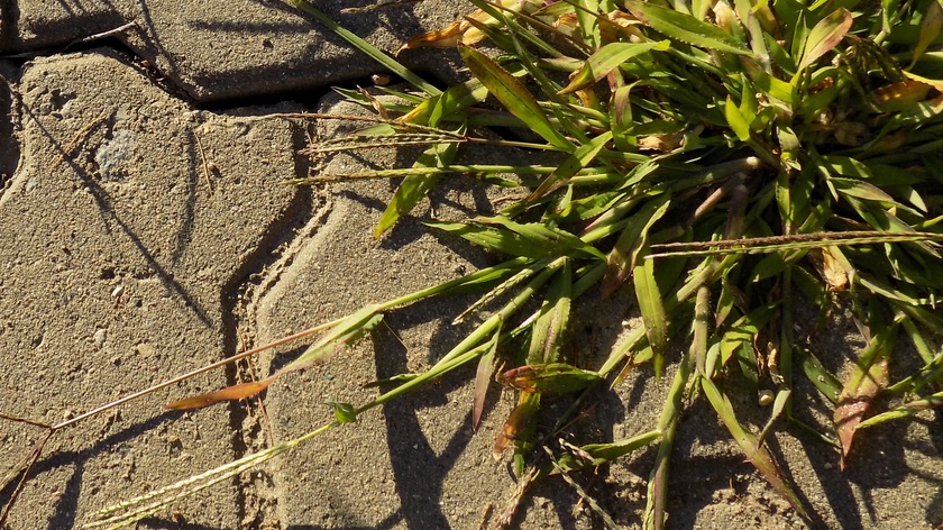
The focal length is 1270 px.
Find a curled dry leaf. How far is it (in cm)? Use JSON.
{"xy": [859, 398], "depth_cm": 48.5}
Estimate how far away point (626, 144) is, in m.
0.508
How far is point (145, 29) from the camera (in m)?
0.573
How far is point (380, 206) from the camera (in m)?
0.548
